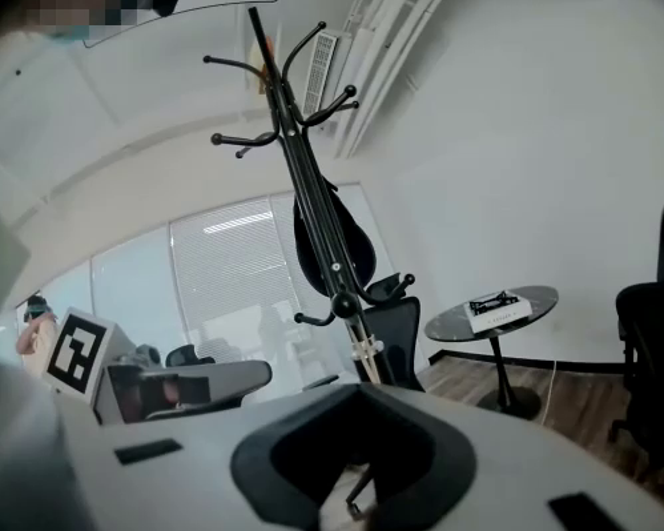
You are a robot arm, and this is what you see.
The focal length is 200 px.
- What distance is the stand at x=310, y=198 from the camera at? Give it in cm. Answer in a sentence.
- The range from the camera to the stand at x=310, y=198 is 29.9 centimeters.
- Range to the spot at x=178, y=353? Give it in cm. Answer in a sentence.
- The distance between the lens and the spot at x=178, y=353 is 124.1 centimeters.
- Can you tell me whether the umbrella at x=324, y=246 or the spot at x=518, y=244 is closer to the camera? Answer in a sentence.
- Comparing how far the umbrella at x=324, y=246 and the spot at x=518, y=244 are from the camera, the nearer is the umbrella at x=324, y=246.
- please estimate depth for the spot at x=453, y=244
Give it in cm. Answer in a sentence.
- The camera is separated from the spot at x=453, y=244 by 161.4 centimeters.
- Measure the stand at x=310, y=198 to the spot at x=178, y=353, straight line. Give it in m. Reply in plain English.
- Straight-line distance, the stand at x=310, y=198 to the spot at x=178, y=353: 1.635 meters.
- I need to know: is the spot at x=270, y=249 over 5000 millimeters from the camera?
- no
